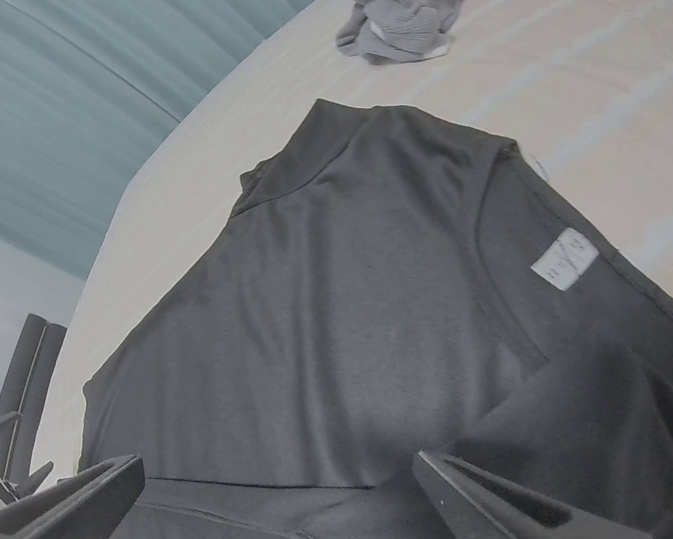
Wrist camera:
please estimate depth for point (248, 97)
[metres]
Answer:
approximately 0.599 m
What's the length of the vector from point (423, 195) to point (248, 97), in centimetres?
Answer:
approximately 56.6 cm
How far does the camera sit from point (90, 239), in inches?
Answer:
approximately 67.8 in
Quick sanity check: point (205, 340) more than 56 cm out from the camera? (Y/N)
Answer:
N
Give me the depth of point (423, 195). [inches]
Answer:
approximately 8.0 in
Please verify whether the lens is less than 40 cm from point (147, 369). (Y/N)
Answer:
Y
